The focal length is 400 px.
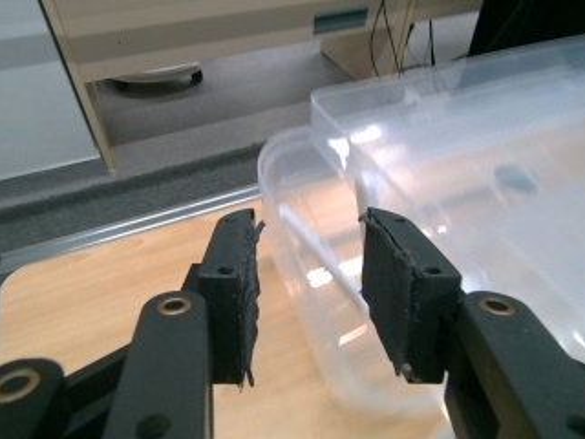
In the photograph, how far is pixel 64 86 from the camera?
3.639 feet

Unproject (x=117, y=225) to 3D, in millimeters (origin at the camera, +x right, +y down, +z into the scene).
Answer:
(-543, 20, 1199)

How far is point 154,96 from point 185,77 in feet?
0.576

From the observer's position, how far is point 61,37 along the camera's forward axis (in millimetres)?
1037

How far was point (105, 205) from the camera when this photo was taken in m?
1.261

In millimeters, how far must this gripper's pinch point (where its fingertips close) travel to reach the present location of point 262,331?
230

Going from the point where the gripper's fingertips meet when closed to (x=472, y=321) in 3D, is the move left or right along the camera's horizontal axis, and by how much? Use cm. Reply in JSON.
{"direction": "right", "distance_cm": 2.7}

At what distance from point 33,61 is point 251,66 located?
1070 mm

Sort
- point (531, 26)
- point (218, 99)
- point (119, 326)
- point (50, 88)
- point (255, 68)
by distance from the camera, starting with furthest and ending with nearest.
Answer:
point (255, 68), point (218, 99), point (531, 26), point (50, 88), point (119, 326)

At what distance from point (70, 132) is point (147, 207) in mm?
333

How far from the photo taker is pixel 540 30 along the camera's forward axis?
1183 mm

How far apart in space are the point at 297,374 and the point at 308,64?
6.116ft

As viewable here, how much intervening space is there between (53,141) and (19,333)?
1091 millimetres

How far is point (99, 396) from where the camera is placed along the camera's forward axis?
0.062 meters

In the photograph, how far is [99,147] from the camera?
1.287 m

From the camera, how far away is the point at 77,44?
1076 mm

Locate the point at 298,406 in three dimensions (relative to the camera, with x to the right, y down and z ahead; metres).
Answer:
(0.004, 0.136, 0.287)

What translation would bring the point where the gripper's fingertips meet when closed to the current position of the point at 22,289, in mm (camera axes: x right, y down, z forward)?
(-246, 56, 227)

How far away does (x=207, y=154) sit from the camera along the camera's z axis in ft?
4.752

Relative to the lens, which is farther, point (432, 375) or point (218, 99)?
point (218, 99)

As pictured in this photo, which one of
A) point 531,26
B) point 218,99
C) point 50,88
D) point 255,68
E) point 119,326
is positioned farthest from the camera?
point 255,68

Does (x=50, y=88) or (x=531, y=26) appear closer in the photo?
(x=50, y=88)

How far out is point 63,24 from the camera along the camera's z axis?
3.376ft

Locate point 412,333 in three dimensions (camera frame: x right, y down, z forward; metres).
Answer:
(0.023, 0.022, 0.078)

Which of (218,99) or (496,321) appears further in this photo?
(218,99)

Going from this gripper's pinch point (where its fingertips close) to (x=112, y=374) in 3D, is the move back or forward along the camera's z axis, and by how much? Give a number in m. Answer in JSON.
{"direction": "back", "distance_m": 0.051}

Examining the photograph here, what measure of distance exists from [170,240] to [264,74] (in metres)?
1.651
